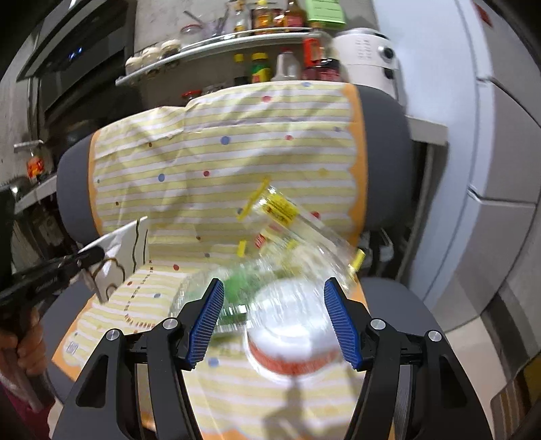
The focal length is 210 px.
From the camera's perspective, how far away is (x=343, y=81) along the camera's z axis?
45.5 centimetres

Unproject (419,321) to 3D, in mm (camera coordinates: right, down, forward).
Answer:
(231, 143, 246)

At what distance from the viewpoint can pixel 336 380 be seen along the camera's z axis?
204 mm

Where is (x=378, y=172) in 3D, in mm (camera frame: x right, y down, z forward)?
(176, -97, 307)

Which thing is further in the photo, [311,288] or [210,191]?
[210,191]

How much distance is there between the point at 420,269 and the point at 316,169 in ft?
1.705

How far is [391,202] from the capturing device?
1.055 ft

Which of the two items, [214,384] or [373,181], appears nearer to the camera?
[214,384]

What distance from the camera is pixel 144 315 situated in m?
0.300

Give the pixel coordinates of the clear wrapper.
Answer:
[287, 223]

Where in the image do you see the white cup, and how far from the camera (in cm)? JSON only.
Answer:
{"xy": [291, 342], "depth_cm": 19.3}

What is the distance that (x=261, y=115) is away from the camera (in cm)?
30.1

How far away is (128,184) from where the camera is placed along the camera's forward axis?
34.1cm

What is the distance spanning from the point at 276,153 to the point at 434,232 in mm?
506

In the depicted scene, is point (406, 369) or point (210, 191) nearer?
point (406, 369)

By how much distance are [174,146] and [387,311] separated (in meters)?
0.450

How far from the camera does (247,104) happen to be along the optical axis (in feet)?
0.976

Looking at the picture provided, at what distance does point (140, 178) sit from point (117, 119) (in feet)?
2.282

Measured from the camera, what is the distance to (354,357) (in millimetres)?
63
